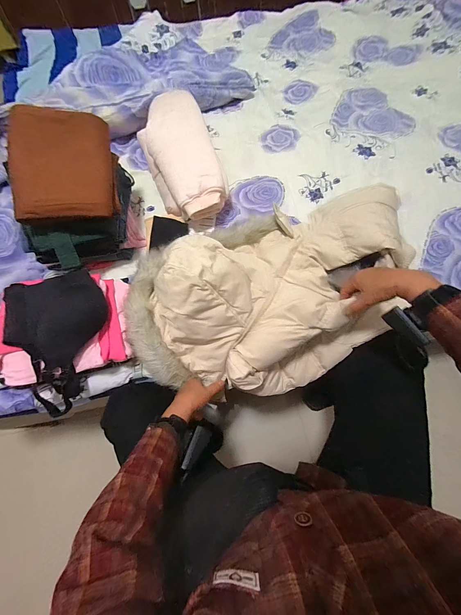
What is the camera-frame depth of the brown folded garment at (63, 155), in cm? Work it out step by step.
Edges: (62, 109), (62, 219)
Actual size across the line of sight ≈ 21.4 cm
Apparent size = 219 - 109 = 110 px
Focal length ≈ 250 px
Distance from the camera = focal length · actual size / apparent size = 250 · 21.4 / 110 = 48.6 cm
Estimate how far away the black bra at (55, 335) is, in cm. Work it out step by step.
Edges: (58, 275), (57, 417)
Actual size across the line of sight ≈ 28.2 cm
Apparent size = √((58 - 57)² + (417 - 275)²) = 142 px
Distance from the camera = focal length · actual size / apparent size = 250 · 28.2 / 142 = 49.6 cm
